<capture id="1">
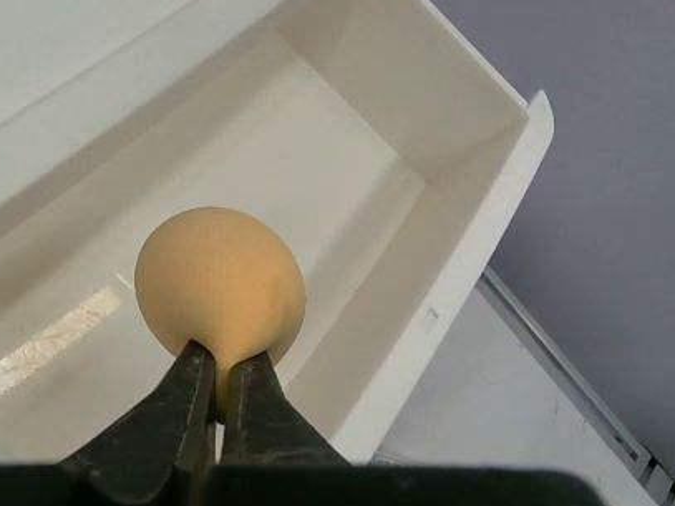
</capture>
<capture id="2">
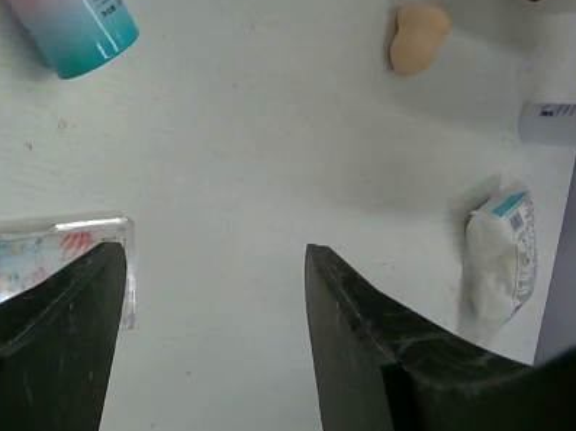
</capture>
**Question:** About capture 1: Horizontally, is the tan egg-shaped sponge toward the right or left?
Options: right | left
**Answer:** left

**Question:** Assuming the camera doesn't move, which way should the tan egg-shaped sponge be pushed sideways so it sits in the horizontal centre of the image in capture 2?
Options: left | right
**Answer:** left

